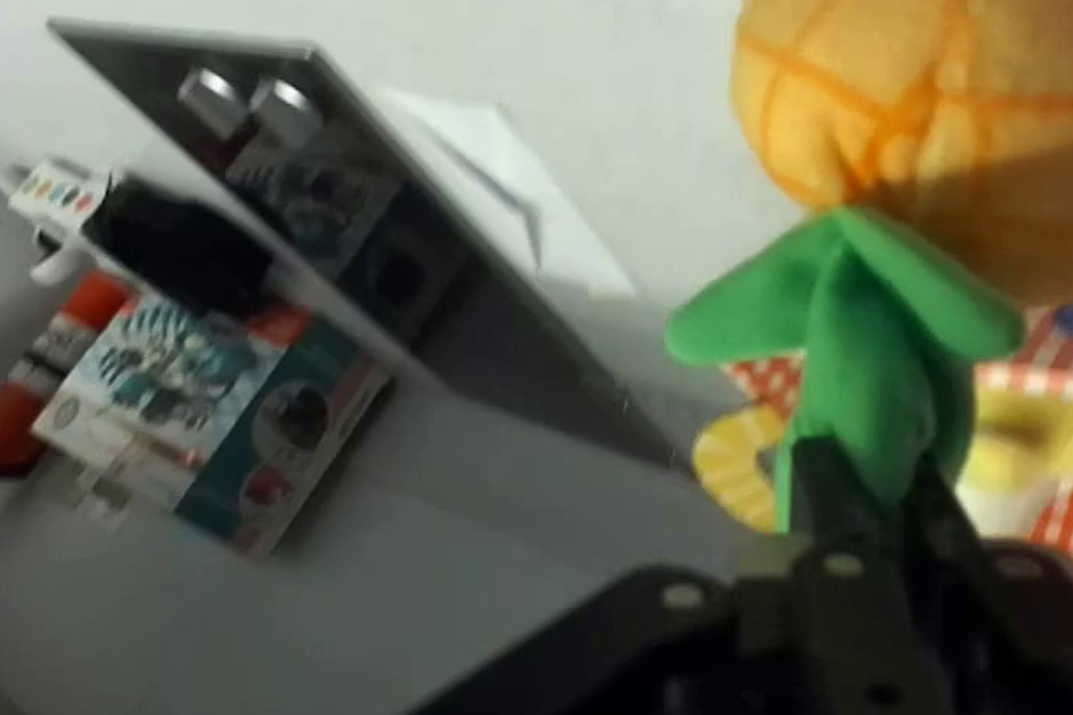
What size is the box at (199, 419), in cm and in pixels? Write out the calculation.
Physical span ~ 22.8 cm
Edge pixels: (144, 501), (275, 309)
Span in the image = sqrt((275 - 144)**2 + (501 - 309)**2) = 232 px
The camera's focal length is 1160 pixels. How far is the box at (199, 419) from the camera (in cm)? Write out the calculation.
Distance from the camera = focal length * physical span / span in the image = 1160 * 22.8 / 232 = 114.0 cm
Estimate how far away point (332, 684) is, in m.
1.133
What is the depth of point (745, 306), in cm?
17.0
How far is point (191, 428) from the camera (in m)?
1.155
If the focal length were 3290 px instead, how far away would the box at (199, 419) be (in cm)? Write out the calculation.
Distance from the camera = focal length * physical span / span in the image = 3290 * 22.8 / 232 = 323.3 cm
